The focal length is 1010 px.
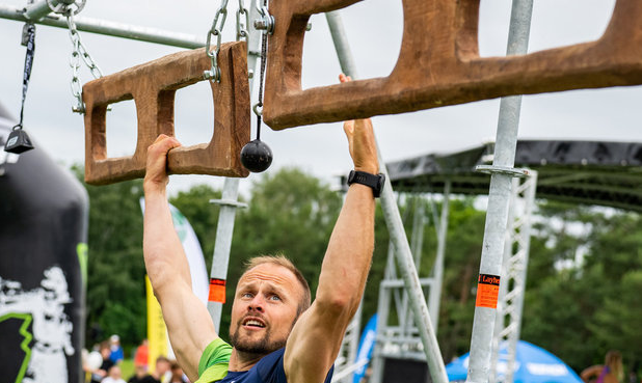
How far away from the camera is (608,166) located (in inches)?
458

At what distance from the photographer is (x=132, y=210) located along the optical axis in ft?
206

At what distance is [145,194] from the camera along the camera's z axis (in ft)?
10.6

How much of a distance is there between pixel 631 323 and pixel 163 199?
172ft

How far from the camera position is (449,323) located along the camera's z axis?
57700 mm

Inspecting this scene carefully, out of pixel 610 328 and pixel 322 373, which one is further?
pixel 610 328

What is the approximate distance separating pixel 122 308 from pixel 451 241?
64.8 feet

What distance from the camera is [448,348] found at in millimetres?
56292

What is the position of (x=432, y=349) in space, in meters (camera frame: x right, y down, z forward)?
(0.40, 0.56, 3.62)

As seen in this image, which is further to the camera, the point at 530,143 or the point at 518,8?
the point at 530,143

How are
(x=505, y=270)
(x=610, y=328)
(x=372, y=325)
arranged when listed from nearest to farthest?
(x=505, y=270) < (x=372, y=325) < (x=610, y=328)

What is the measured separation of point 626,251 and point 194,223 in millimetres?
25758

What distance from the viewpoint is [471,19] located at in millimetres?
1965

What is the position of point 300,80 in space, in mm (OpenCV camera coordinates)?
(-50, -270, 2470)

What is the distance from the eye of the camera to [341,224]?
94.2 inches

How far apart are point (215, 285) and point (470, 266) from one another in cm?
5591

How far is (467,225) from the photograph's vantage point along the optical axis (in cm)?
5986

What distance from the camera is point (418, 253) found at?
50.5 ft

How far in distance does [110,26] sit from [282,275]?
2361mm

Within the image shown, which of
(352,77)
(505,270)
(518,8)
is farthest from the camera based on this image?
(505,270)

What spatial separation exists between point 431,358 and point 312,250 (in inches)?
2223

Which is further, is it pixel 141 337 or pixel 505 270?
pixel 141 337

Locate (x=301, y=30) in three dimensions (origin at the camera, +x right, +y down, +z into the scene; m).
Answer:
(-0.05, -0.39, 2.45)
